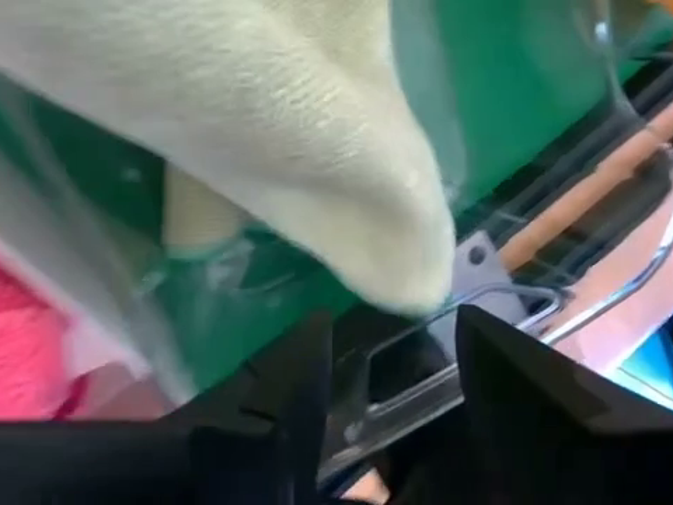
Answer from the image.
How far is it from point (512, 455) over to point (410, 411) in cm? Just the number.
8.9

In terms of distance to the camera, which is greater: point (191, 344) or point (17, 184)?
point (191, 344)

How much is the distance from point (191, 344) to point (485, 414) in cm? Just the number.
15.0

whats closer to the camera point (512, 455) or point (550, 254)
point (512, 455)

